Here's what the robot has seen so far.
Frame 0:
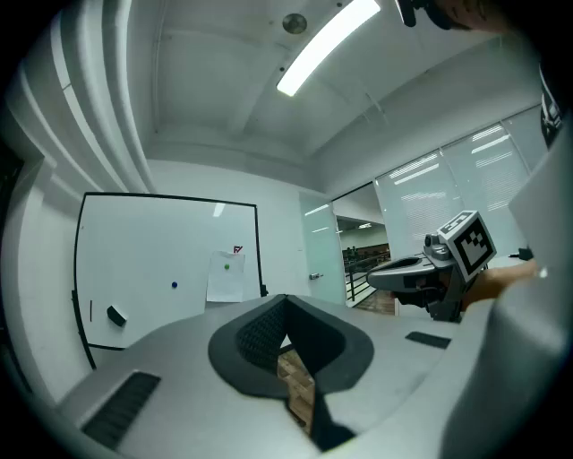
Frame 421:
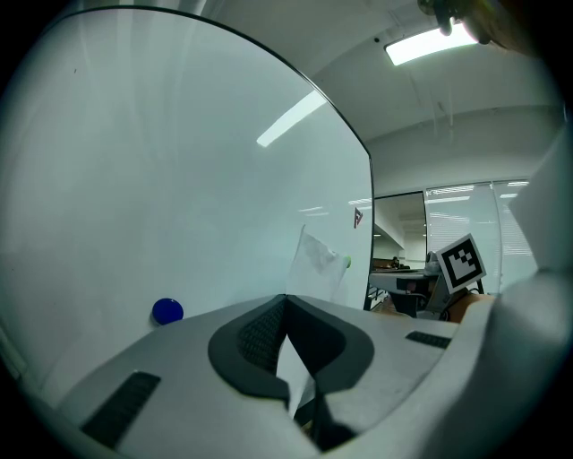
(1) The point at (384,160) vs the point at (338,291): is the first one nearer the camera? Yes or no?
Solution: No.
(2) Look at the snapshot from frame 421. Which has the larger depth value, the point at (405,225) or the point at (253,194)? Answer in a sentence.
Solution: In terms of distance to the camera, between the point at (405,225) and the point at (253,194) the larger belongs to the point at (405,225).
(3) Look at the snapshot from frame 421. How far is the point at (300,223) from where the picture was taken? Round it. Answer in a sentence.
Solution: The picture puts the point at (300,223) at a depth of 0.2 m.
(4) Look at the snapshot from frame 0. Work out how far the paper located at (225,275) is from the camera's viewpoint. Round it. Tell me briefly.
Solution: The depth of the paper located at (225,275) is 0.8 m.
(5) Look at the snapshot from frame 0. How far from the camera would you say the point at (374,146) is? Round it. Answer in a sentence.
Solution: The distance from the camera to the point at (374,146) is 1.9 m.
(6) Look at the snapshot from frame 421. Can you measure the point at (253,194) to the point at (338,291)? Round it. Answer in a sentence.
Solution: The vector from the point at (253,194) to the point at (338,291) has a length of 0.3 m.
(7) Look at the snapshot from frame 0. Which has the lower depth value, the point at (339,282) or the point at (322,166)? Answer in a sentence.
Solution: From the camera's viewpoint, the closer of the point at (339,282) and the point at (322,166) is the point at (339,282).
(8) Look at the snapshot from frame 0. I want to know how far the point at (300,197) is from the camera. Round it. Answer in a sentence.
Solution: Measured from the camera, the point at (300,197) is 2.3 m away.
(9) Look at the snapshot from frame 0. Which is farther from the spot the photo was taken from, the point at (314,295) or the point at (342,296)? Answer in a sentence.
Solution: Looking at the point at (314,295) and the point at (342,296), the one further back is the point at (342,296).
